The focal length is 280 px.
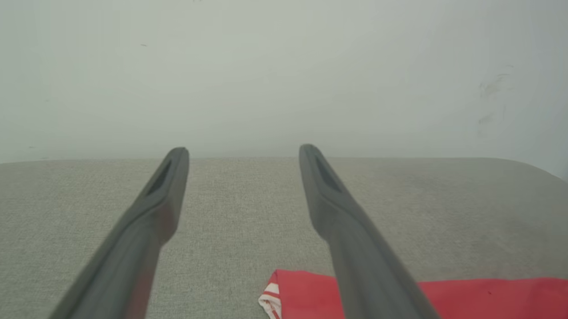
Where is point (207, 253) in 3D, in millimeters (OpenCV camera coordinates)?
(-81, 98, 296)

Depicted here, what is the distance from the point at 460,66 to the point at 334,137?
13.64 inches

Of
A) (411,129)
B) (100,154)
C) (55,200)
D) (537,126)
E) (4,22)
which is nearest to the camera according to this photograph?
(55,200)

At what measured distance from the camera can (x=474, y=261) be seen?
333 millimetres

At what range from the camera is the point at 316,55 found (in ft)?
1.968

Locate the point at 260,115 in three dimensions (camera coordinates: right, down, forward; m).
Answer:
(-0.054, -0.103, 0.640)

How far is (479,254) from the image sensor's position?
344mm

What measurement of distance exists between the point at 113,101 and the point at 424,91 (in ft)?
2.372

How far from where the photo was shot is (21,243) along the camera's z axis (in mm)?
276

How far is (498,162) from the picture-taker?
59.3 centimetres

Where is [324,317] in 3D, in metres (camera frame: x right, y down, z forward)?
(0.032, 0.129, 0.244)

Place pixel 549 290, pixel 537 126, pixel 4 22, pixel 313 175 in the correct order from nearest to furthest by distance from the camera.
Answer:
pixel 313 175, pixel 549 290, pixel 4 22, pixel 537 126

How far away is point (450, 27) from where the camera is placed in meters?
0.636

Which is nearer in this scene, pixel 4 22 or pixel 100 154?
pixel 4 22

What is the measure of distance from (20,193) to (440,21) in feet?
2.749

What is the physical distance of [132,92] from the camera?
55.5 cm

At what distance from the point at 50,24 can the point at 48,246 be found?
0.438 m

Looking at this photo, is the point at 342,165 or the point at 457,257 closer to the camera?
the point at 457,257

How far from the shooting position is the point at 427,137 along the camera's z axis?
773mm

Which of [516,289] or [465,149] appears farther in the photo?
[465,149]

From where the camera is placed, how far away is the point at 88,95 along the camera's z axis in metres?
0.538

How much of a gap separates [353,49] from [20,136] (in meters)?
0.759

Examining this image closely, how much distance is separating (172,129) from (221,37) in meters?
0.230
